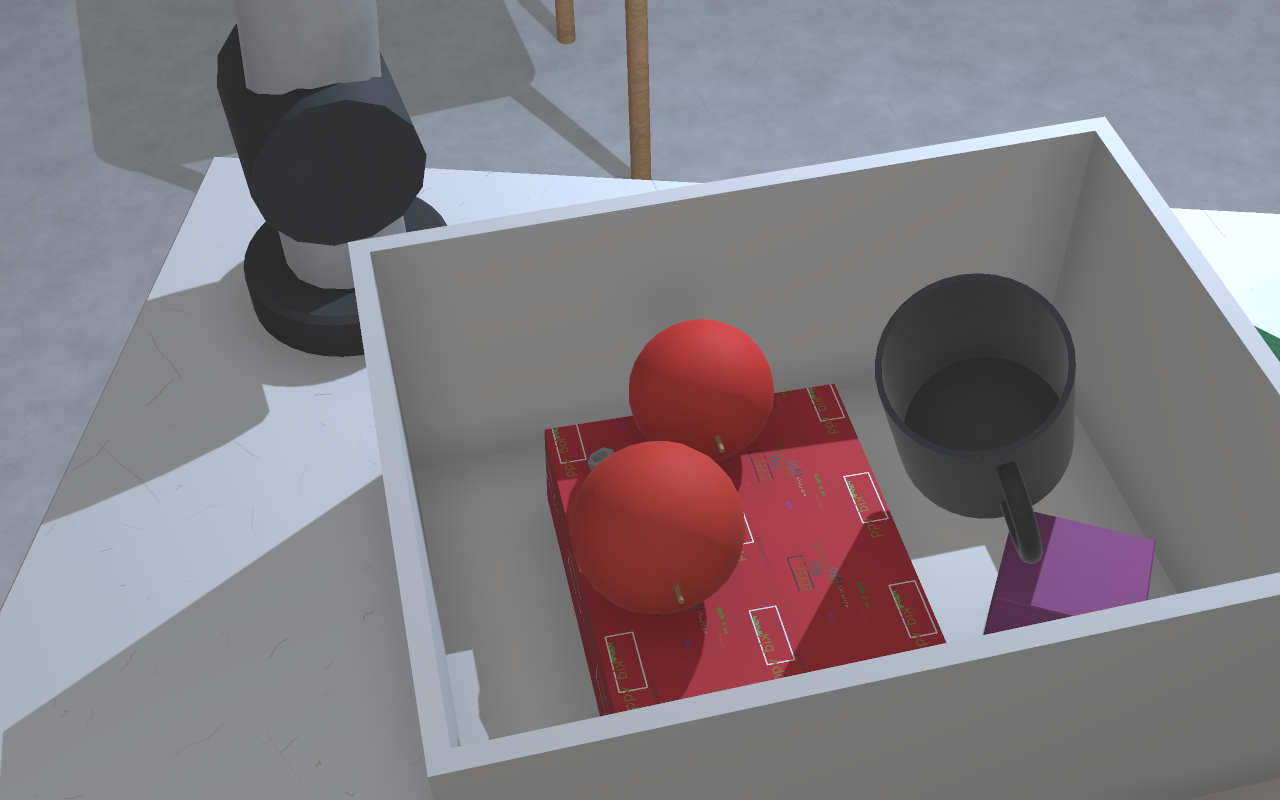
farther-by point (1126, 456) vs point (678, 500) ... 16cm
which farther point (472, 577) or point (85, 66) ... Point (85, 66)
measured depth of the mug at (981, 397) ... 75cm
distance from camera to point (1000, 143) ... 80cm
point (740, 622) range from camera ... 73cm
